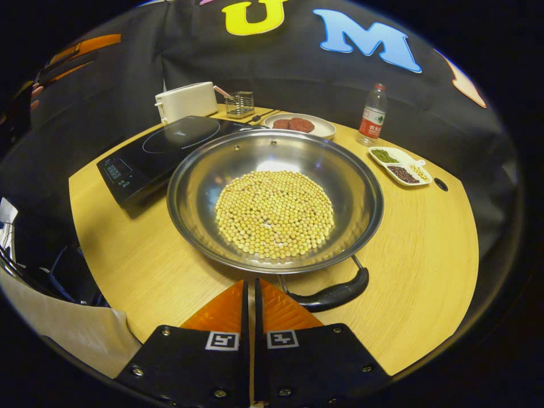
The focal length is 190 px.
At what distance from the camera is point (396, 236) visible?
0.807 feet

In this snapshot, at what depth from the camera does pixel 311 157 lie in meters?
0.301

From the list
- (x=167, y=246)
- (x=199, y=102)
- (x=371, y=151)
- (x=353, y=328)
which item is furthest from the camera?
(x=199, y=102)

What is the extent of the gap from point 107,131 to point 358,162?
1.268 metres

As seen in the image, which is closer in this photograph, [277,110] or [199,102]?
[199,102]

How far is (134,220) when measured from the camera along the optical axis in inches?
9.26

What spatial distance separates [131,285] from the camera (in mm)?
161

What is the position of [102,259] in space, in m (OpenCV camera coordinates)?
(-0.258, 0.099, 0.175)

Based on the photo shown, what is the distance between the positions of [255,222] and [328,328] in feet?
0.603

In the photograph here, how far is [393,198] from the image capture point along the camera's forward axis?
12.18 inches

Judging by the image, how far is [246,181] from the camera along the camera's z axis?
292 mm

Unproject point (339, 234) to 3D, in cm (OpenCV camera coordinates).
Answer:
(8.6, 4.3, 21.6)

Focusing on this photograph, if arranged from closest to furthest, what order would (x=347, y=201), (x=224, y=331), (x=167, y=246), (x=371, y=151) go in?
(x=224, y=331)
(x=167, y=246)
(x=347, y=201)
(x=371, y=151)

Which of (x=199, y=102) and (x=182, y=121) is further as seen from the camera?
(x=199, y=102)

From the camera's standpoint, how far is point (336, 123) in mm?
594

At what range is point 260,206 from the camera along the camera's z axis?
0.845 feet

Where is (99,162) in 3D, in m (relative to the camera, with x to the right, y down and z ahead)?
(-0.429, -0.128, 0.290)

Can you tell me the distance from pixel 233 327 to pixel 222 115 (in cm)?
72.9

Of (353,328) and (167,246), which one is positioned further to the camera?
(167,246)

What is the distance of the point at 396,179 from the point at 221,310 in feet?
1.376

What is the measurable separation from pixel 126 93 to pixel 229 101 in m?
0.852

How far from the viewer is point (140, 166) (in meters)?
0.268

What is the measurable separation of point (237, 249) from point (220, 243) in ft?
0.071
